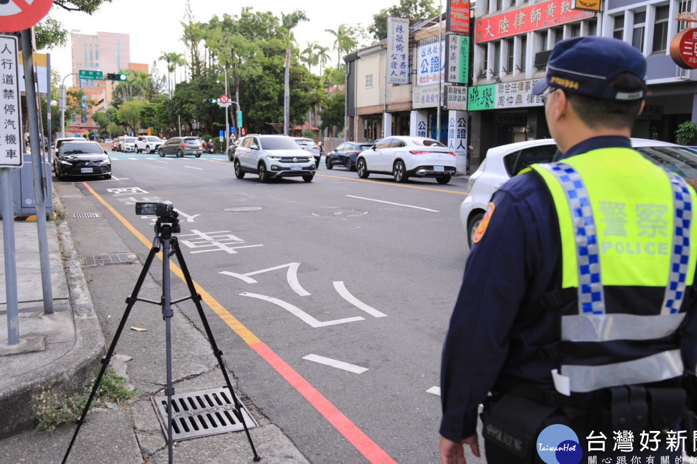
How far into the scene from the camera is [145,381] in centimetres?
447

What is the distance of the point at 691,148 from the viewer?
22.3 feet

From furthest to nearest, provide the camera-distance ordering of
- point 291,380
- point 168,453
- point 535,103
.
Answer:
point 535,103, point 291,380, point 168,453

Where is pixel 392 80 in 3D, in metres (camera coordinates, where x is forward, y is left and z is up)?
(35.02, -2.39, 8.25)

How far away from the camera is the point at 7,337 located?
462cm

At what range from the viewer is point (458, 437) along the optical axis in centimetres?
177

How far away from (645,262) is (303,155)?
20170mm

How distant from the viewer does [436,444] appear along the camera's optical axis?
139 inches

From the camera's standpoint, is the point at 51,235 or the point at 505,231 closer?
the point at 505,231

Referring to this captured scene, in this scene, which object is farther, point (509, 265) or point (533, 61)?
point (533, 61)

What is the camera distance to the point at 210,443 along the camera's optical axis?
3618mm

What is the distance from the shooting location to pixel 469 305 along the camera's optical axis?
68.3 inches

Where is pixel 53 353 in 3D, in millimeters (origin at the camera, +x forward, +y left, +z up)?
(4287, 1957, -809)

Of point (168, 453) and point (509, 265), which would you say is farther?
point (168, 453)

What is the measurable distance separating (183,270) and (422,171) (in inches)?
706

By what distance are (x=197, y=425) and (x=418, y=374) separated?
1.55 m

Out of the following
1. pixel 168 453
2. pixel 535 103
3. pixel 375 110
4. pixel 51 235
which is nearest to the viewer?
pixel 168 453

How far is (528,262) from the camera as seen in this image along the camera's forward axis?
1.65m

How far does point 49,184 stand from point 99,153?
1288 centimetres

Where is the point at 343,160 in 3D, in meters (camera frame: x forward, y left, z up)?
(31.89, 0.23, 3.53)

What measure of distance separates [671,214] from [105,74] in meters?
36.6

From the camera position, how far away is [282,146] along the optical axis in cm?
2224

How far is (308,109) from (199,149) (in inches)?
666
